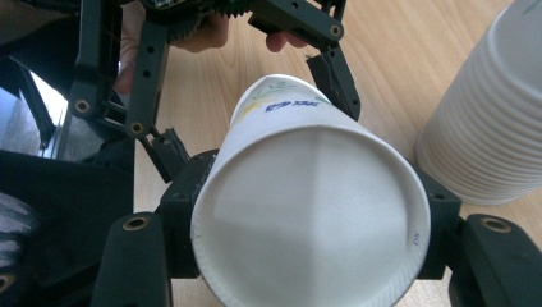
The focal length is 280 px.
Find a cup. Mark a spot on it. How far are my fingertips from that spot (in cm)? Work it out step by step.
Where the fingertips would meet: pixel (292, 169), depth: about 11.2 cm
Cup: pixel (307, 216), depth: about 6.8 cm
Forward = object depth - fingertip depth = 6.8 - 11.2 = -4.4 cm
Right of the fingertips: about 0.0 cm
Down from the fingertips: about 0.9 cm
Distance = sqrt(forward^2 + right^2 + down^2) = sqrt((-4.4)^2 + 0.0^2 + 0.9^2) = 4.5 cm
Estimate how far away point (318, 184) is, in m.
0.066
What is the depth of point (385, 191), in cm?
6.8
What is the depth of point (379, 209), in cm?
6.9
